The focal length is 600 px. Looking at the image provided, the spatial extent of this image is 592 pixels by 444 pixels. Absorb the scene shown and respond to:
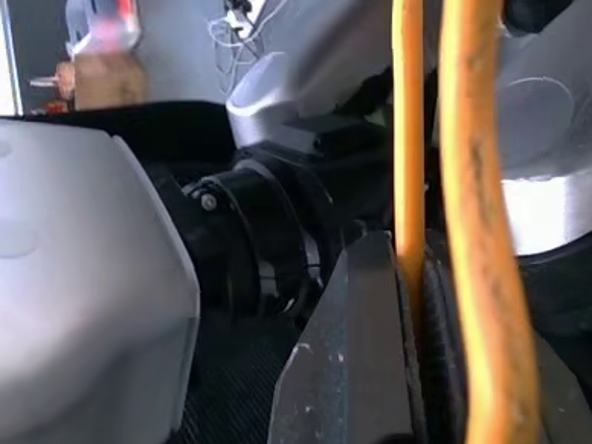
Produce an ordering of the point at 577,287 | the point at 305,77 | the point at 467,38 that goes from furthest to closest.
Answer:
the point at 305,77 → the point at 577,287 → the point at 467,38

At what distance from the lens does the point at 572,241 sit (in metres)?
0.24

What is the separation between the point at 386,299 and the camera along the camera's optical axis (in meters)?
0.07

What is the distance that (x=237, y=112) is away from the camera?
1.390 ft

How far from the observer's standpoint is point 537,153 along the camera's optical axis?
0.24m

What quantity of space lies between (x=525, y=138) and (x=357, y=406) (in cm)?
20.7

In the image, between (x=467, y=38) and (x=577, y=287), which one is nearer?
(x=467, y=38)

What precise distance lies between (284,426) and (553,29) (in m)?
0.27

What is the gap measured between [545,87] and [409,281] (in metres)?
0.20

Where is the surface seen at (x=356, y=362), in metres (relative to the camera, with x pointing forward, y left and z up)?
(0.067, -0.007, -0.015)

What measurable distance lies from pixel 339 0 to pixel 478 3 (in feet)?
1.40

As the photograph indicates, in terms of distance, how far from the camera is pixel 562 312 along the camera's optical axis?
262 mm

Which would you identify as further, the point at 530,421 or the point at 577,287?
the point at 577,287

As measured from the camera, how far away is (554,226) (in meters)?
0.24

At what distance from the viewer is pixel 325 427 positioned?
6.3 centimetres

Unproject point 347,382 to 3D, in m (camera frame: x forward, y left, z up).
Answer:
(0.065, -0.006, -0.017)

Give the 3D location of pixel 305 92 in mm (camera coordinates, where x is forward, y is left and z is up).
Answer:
(416, -7, 90)

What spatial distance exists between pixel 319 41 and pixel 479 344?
0.40 meters

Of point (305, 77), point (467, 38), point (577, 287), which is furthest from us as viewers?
point (305, 77)

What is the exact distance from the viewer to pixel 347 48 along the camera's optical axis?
0.43 meters

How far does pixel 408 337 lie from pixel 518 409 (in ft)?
0.06

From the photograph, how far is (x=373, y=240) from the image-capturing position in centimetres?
8.8
